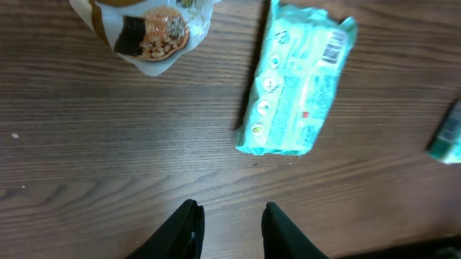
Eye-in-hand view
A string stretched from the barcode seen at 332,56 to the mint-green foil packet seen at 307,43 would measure 2.6 cm.
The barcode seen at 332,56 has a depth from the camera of 18.7 cm.
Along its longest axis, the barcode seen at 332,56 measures 2.6 cm.
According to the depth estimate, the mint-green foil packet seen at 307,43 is 17.7 cm from the camera.
